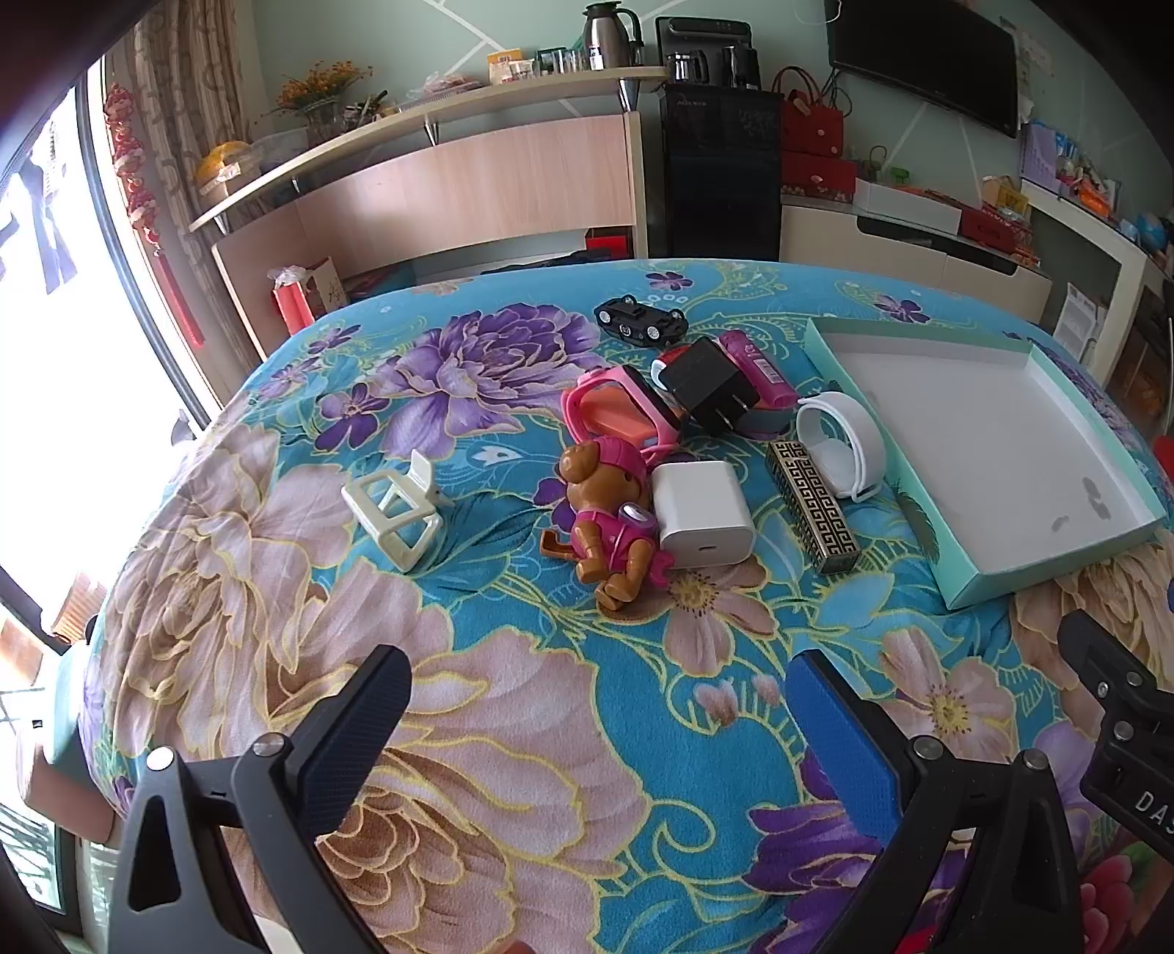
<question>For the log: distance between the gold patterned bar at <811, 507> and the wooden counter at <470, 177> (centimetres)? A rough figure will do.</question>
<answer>About 150cm</answer>
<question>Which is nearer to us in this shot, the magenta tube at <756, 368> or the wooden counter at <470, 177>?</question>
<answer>The magenta tube</answer>
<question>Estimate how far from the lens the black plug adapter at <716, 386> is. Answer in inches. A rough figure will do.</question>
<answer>About 9in</answer>
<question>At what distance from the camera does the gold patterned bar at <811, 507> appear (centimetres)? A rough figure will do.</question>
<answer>About 20cm</answer>
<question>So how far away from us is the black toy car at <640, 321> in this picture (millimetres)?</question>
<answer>About 311mm</answer>
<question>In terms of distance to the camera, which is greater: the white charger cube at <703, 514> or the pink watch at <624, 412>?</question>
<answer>The pink watch</answer>
